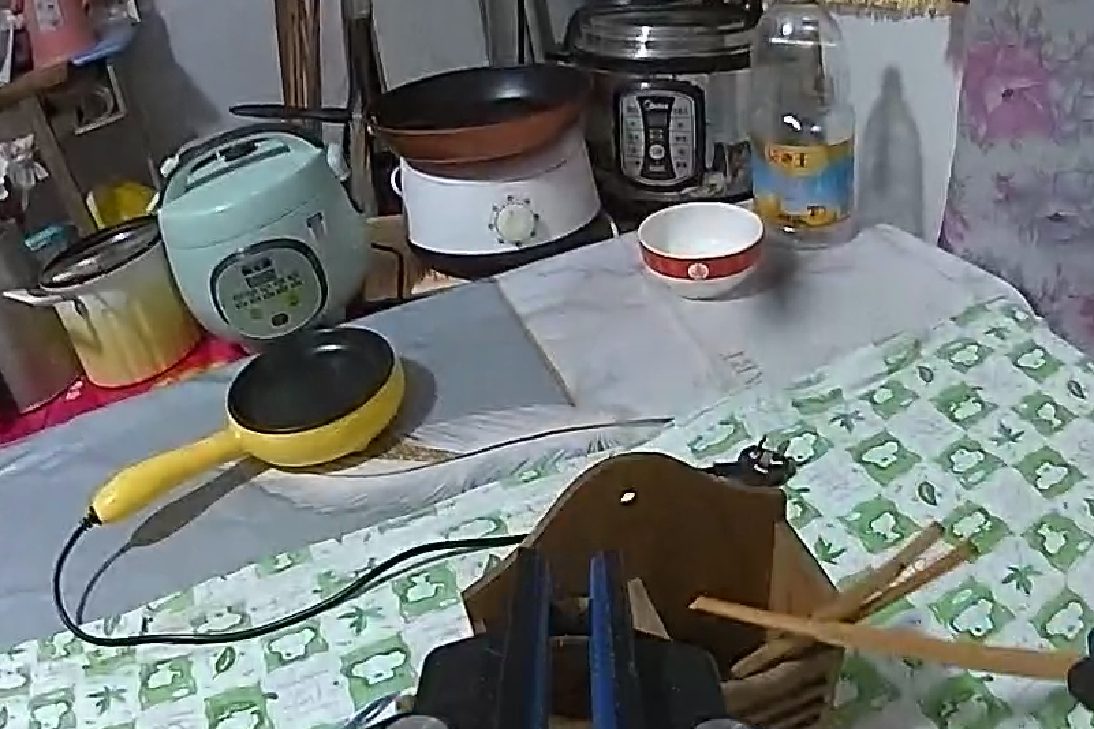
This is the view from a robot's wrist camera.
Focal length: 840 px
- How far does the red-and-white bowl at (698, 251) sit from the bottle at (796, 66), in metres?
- 0.211 metres
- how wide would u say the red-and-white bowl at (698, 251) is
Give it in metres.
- 0.113 metres
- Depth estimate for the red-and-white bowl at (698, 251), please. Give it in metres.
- 0.773 metres
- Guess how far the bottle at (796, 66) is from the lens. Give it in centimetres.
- 76.1 centimetres
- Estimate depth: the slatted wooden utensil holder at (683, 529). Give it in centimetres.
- 33.9 centimetres
